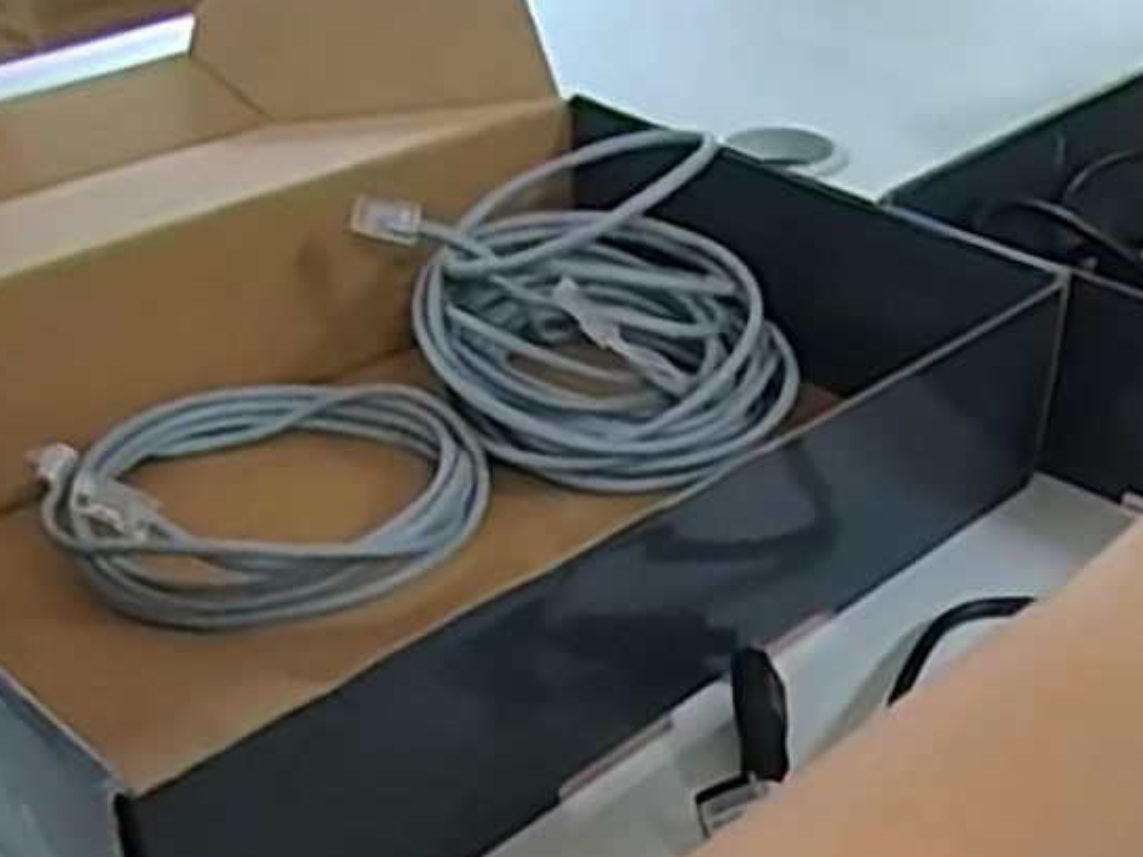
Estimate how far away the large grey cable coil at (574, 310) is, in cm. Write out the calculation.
Edges: (543, 163), (667, 492)
Real size ~ 12.3 cm
Size in the image = sqrt((667 - 543)**2 + (492 - 163)**2) = 352 px
Focal length ~ 1550 px
Depth = focal length * real size / size in the image = 1550 * 12.3 / 352 = 54.2 cm
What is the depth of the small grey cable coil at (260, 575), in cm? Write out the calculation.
Edges: (43, 529), (489, 461)
Real size ~ 14.3 cm
Size in the image = sqrt((489 - 43)**2 + (529 - 461)**2) = 451 px
Depth = focal length * real size / size in the image = 1550 * 14.3 / 451 = 49.1 cm
